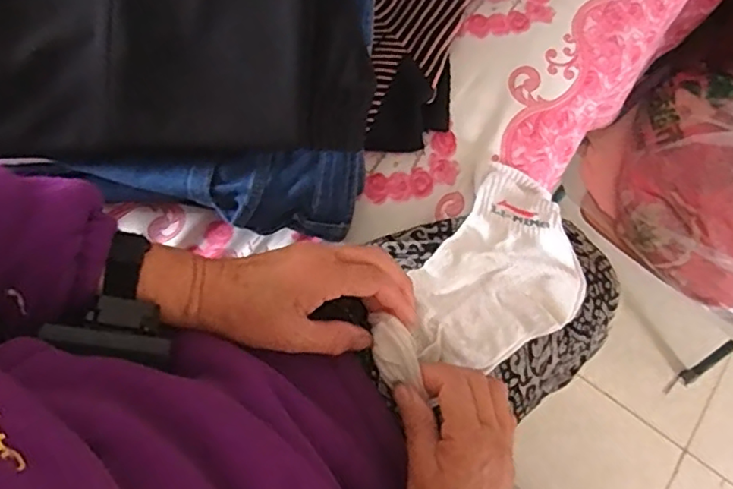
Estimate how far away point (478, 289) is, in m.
0.461
